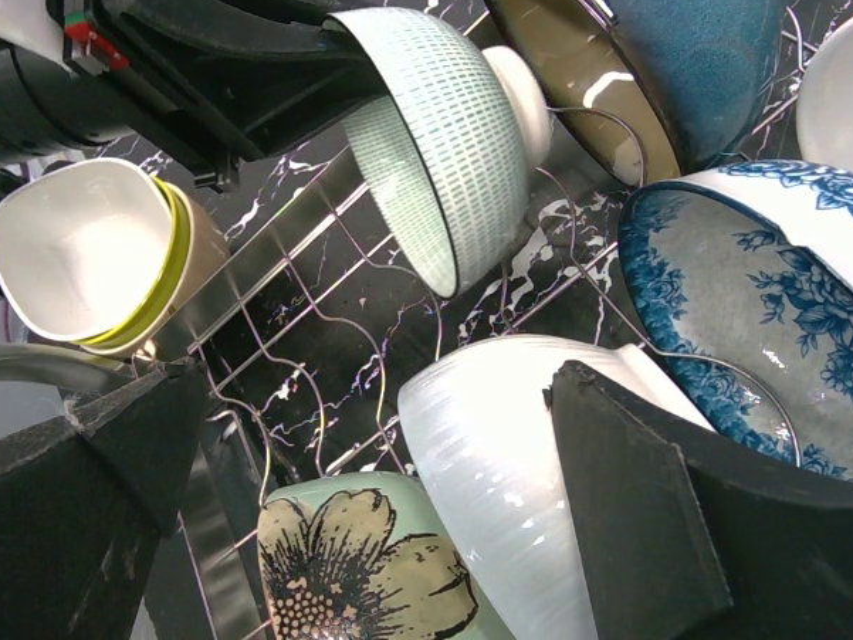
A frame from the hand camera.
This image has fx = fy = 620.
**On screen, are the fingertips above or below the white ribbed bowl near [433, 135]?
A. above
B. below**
B. below

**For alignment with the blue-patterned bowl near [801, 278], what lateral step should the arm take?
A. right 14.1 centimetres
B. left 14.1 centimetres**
A. right 14.1 centimetres

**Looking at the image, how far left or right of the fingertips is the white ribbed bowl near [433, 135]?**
Right 1.7 centimetres

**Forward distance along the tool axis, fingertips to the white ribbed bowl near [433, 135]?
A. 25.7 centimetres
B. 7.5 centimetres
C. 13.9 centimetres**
B. 7.5 centimetres

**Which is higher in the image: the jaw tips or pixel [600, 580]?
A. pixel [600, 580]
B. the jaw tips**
B. the jaw tips

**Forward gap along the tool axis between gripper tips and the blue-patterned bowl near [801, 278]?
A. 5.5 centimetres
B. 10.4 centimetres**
A. 5.5 centimetres

